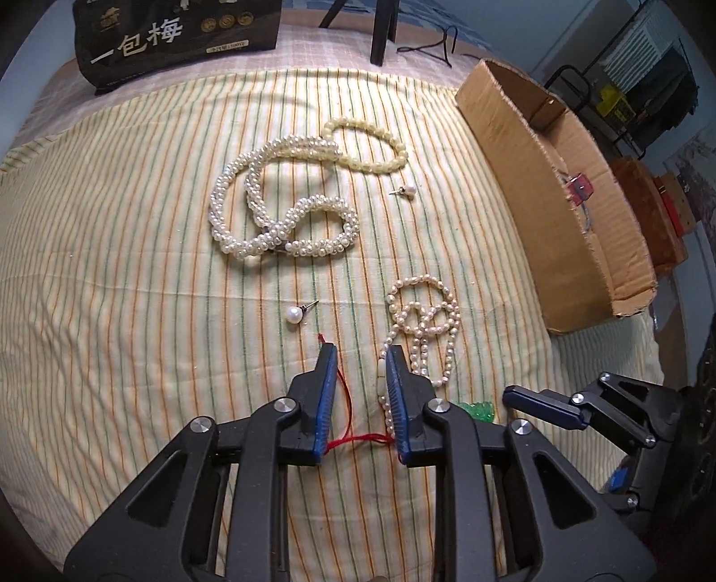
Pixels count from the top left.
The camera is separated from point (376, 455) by 12.4 centimetres.
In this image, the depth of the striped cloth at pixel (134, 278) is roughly 11.6 centimetres.
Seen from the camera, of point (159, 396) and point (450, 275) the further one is point (450, 275).
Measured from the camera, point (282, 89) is 17.9 centimetres away.
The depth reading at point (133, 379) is 10.3 centimetres.
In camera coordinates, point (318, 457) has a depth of 6.8 centimetres.
